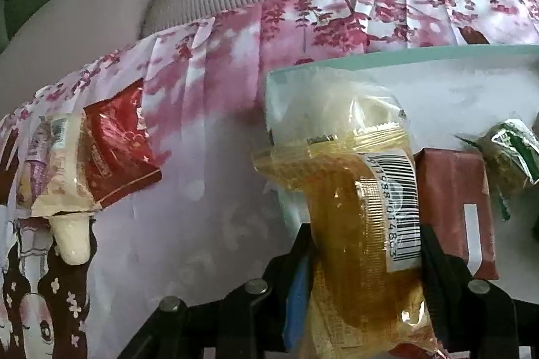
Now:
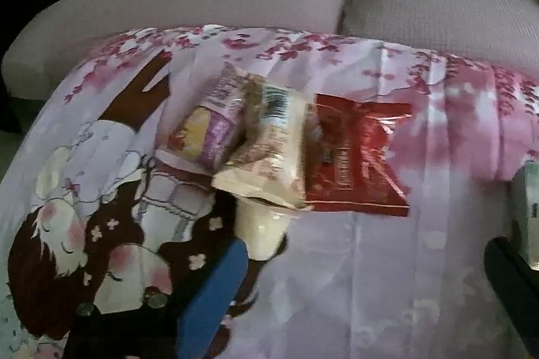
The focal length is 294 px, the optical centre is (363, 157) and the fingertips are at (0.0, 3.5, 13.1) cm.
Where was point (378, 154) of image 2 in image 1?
[133, 134]
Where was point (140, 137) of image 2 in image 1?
[9, 208]
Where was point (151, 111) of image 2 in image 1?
[11, 183]
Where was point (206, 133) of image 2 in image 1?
[30, 180]
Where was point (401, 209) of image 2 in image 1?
[155, 174]
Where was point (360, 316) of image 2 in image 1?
[151, 286]
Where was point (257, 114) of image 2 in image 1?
[50, 147]
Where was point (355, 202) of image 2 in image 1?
[125, 185]
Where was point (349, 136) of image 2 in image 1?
[93, 130]
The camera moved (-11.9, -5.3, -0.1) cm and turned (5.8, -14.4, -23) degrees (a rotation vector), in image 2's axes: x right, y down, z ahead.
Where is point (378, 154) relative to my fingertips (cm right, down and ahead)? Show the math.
Match in image 1: (133, 134)
Lens distortion: too large to triangulate
Estimated depth ≈ 19.5 cm
Right of the camera = (x − centre x) × depth ÷ focal length = (378 − 363) × 19.5 ÷ 294 = 1.0 cm
Down from the camera = (y − centre y) × depth ÷ focal length = (154 − 157) × 19.5 ÷ 294 = -0.2 cm
From the fingertips = (right, down, depth) − fingertips = (1.0, -0.2, 19.5) − (0.0, 3.5, 13.1) = (1.0, -3.7, 6.4) cm
Between the fingers? no
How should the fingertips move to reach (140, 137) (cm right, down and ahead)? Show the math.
Match in image 1: (9, 208)
Lens distortion: too large to triangulate
Estimated depth ≈ 21.0 cm
Right of the camera ≈ -20.2 cm
Down from the camera ≈ -1.8 cm
From the fingertips = (right, down, depth) − fingertips = (-20.2, -1.8, 21.0) − (0.0, 3.5, 13.1) = (-20.2, -5.3, 7.9) cm
Between the fingers? no
